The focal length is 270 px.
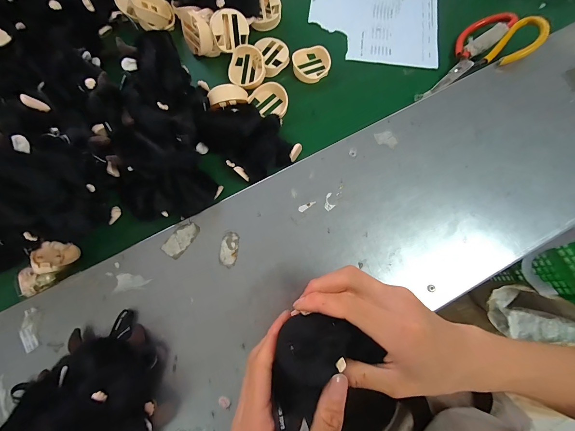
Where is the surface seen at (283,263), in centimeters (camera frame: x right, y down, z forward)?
(-0.5, 5.8, 32.5)

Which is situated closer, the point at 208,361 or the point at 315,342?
the point at 315,342

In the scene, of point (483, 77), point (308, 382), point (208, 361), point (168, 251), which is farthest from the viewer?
point (483, 77)

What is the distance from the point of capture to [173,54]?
0.339 meters

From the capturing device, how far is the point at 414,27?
0.441 meters

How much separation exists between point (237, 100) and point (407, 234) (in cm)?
28.6

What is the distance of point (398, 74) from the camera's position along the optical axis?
1.378 feet

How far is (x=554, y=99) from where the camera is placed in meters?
0.373

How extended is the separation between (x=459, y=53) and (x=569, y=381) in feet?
1.428

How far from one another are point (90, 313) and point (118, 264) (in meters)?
0.061

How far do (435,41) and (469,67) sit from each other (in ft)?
0.255

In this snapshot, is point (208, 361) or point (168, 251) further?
point (168, 251)

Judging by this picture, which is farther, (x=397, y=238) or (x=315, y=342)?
(x=397, y=238)

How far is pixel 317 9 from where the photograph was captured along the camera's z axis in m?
0.449

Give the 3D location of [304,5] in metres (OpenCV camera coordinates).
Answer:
(0.028, -0.349, 0.451)

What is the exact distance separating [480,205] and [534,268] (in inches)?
19.40

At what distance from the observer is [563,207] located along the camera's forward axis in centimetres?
32.6

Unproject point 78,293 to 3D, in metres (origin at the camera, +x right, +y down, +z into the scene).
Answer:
(-0.246, 0.092, 0.319)

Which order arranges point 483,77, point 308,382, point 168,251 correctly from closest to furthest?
point 308,382 → point 168,251 → point 483,77

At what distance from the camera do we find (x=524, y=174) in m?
0.338

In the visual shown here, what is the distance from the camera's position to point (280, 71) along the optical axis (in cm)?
41.0

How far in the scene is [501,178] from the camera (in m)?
0.340

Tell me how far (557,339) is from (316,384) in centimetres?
65.0
